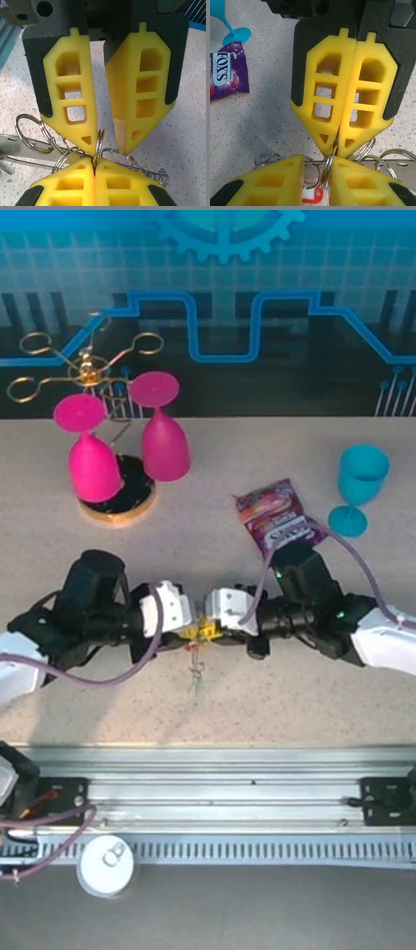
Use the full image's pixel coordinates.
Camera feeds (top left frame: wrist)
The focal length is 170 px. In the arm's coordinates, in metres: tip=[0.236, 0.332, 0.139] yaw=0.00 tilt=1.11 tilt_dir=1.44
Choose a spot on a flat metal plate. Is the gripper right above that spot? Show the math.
Flat metal plate: at (5, 143)
Going straight down, the gripper lands at: (67, 198)
Offset right in the image ≈ -0.062 m
Offset up in the image ≈ 0.028 m
Image right, in the arm's axes = (cos(yaw), sin(yaw)) = (cos(0.00), sin(0.00)) = (1.000, 0.000)
Image up, in the arm's axes = (-sin(yaw), cos(yaw)) = (0.000, 1.000)
Move = offset right × image right + offset up × image up = -0.062 × (1.000, 0.000) + 0.028 × (0.000, 1.000) = (-0.062, 0.028) m
Goal = tip + move = (0.236, 0.332) + (-0.062, 0.028) = (0.174, 0.360) m
Length of the move = √((-0.062)² + 0.028²) = 0.068 m
Lined up (within 0.02 m)? 0.068 ≥ 0.02, so no
